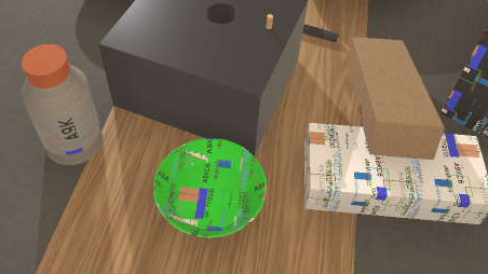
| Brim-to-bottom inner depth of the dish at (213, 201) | 0.014 m |
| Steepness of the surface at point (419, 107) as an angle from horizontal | 17 deg |
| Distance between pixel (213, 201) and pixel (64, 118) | 0.125 m |
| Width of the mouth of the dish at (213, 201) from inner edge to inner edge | 0.081 m |
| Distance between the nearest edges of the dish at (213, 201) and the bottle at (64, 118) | 0.059 m |
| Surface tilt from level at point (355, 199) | 90 deg |
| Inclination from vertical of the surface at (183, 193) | 90 deg |
